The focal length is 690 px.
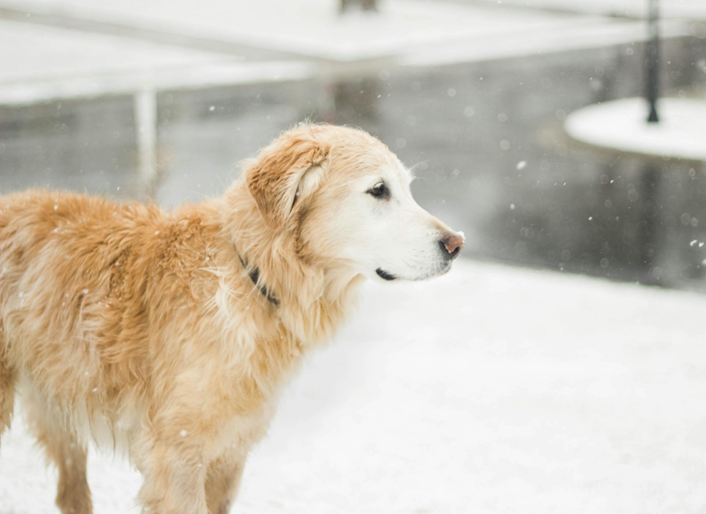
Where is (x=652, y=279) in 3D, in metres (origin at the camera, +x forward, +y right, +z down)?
(6.84, 2.97, 0.23)

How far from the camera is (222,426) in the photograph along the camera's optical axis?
2.62 m

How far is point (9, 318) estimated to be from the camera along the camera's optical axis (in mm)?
2848

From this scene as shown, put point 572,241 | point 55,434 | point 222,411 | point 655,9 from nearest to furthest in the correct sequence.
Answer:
point 222,411, point 55,434, point 572,241, point 655,9

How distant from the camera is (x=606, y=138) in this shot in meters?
10.1

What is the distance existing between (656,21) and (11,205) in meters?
9.11

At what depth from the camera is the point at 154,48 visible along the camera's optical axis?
49.4 ft

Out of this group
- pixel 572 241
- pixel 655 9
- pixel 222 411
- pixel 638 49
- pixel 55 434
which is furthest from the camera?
pixel 638 49

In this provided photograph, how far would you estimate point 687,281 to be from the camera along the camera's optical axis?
6801 millimetres

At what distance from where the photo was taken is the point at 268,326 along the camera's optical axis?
277 centimetres

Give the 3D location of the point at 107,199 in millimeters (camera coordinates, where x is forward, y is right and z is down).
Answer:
(3322, -1181, -278)

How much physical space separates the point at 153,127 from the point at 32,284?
8.32m

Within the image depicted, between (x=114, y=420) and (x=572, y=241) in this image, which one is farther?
(x=572, y=241)

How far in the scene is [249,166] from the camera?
8.96 feet

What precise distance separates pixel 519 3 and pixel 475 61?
7.05m

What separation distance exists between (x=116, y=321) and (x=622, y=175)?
816 centimetres

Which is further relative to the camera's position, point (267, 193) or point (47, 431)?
point (47, 431)

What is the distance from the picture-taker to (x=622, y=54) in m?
15.0

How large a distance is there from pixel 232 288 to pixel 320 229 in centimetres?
42

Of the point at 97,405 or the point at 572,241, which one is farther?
the point at 572,241

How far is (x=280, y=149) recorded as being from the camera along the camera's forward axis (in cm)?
273

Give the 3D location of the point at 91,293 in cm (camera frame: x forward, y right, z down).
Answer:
(278, -105, 15)

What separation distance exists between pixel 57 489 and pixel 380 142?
224 centimetres
